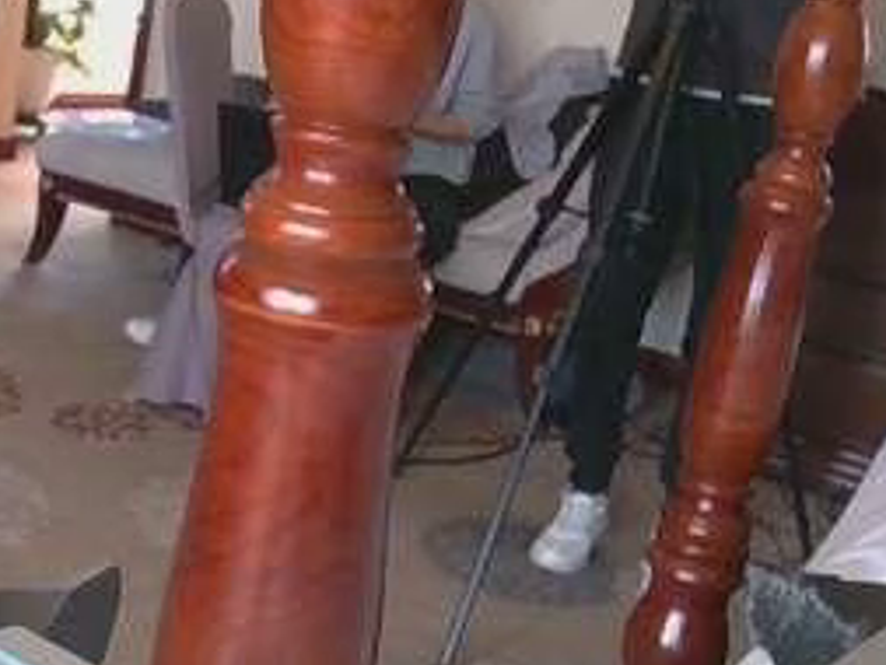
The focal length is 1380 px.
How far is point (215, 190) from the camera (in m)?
2.910
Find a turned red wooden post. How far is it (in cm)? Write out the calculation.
Location: (323, 292)
Endpoints: (267, 48), (436, 73)
Size in pixels = sqrt((436 - 267)^2 + (73 - 48)^2) = 171 px
Actual size: about 6.4 cm
Depth = focal length * actual size / size in pixels = 1380 * 6.4 / 171 = 51.6 cm
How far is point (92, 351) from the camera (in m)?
3.214
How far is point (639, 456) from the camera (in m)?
3.156
